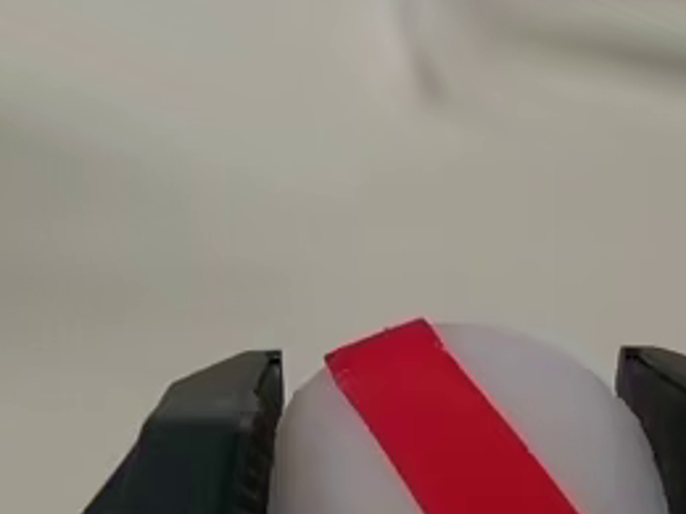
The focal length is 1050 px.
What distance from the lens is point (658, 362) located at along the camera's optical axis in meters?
0.09

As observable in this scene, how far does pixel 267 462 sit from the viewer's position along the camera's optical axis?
84 millimetres

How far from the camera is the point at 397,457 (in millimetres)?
82

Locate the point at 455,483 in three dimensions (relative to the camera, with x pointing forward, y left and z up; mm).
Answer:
(79, -9, -17)

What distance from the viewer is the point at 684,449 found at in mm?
82

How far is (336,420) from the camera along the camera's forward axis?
0.09m

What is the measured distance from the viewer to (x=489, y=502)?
0.08 meters

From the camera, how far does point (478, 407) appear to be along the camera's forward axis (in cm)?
8.6

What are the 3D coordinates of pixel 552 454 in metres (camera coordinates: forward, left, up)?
(0.082, -0.017, -0.016)

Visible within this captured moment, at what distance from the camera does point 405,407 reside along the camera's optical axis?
86mm

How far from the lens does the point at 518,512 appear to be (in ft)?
0.25
